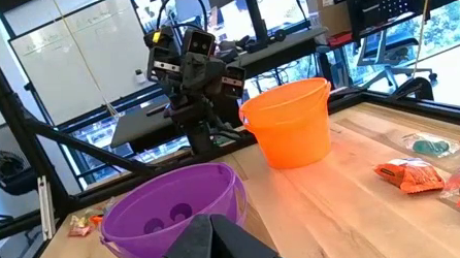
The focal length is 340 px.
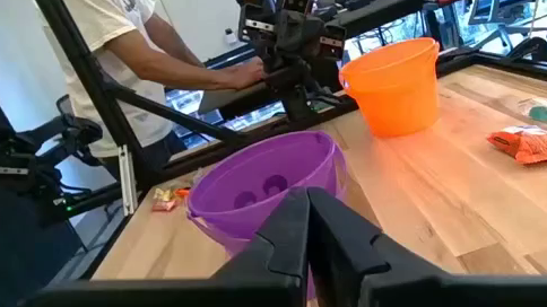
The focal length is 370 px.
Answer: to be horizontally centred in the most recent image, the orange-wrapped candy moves left.
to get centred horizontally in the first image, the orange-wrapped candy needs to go left.
